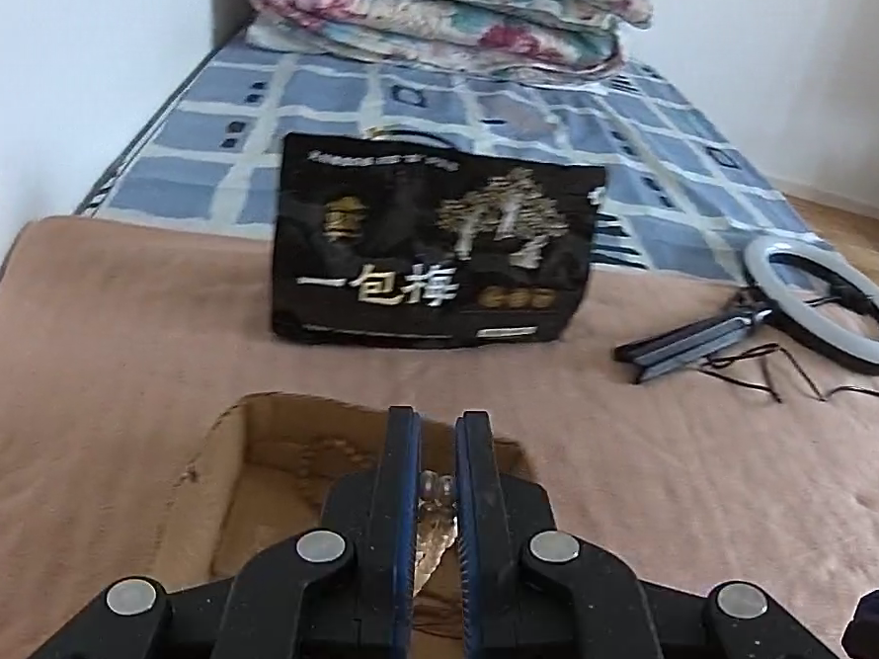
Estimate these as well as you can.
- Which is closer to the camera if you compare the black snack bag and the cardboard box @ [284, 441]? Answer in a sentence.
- The cardboard box sits closer.
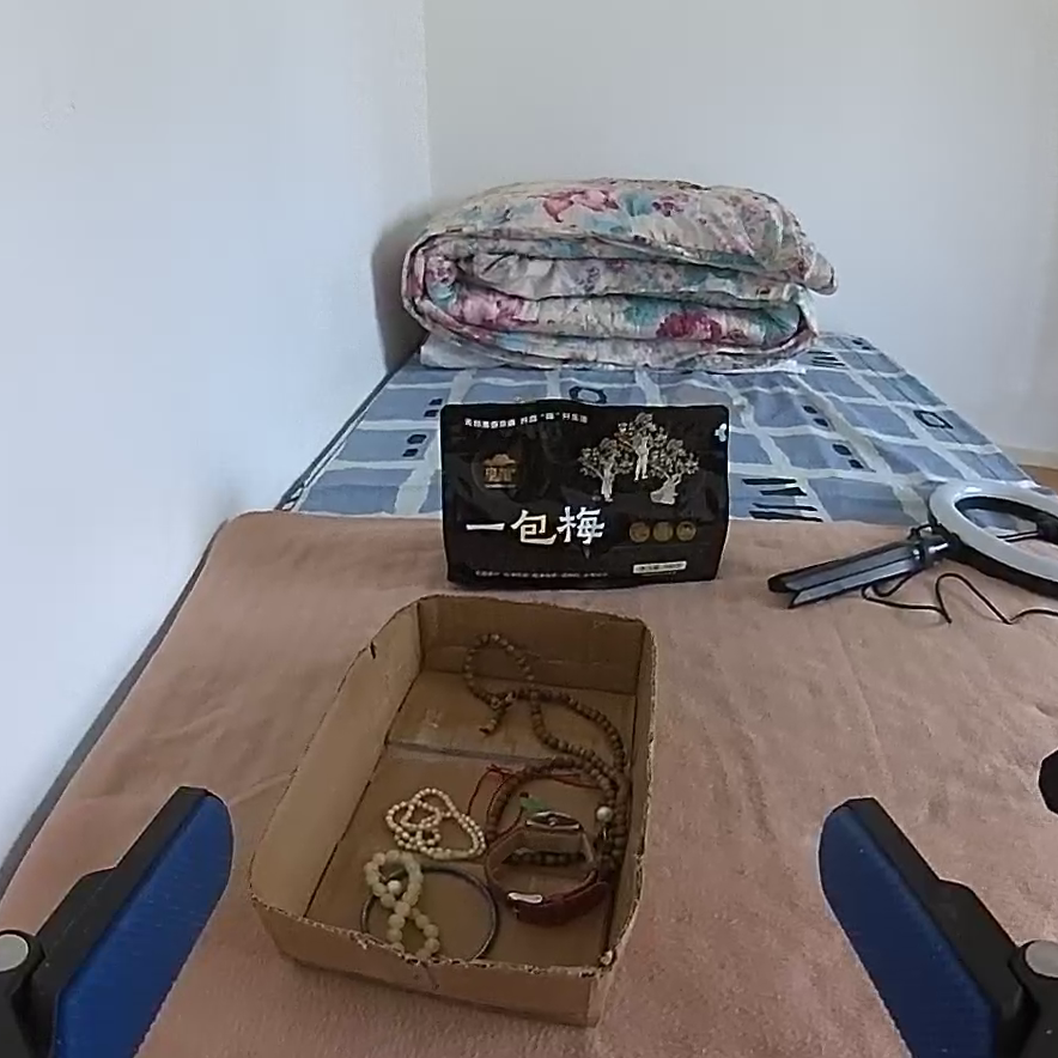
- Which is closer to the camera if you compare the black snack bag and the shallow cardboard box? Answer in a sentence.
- The shallow cardboard box sits closer.
